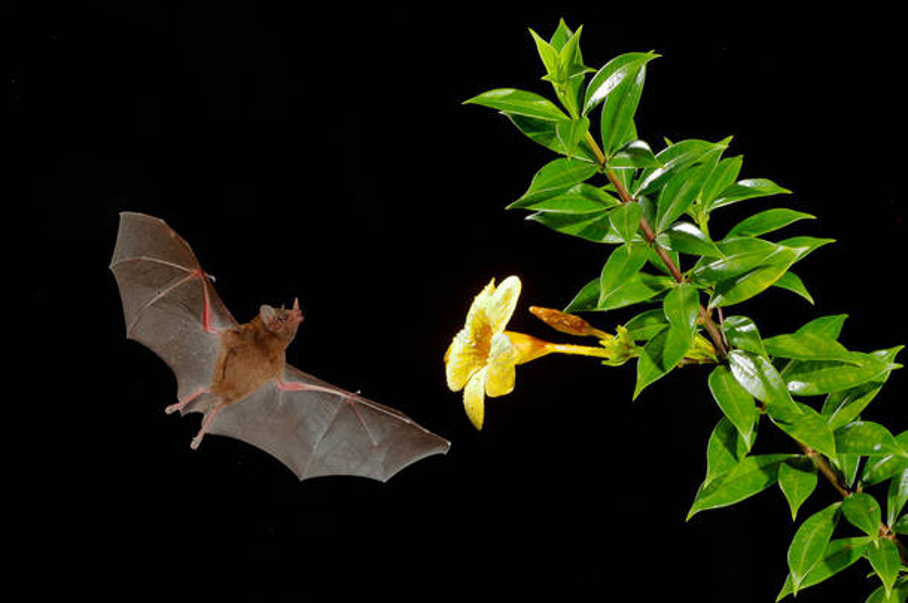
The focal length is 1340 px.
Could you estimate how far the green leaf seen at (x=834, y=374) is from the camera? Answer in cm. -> 74.0 centimetres
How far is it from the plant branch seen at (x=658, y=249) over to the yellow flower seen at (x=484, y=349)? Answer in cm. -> 13.8 centimetres
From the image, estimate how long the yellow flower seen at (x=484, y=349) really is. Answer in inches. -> 3.5 inches
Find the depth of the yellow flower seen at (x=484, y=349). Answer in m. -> 0.815 metres
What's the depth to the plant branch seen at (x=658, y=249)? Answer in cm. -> 73.1 centimetres
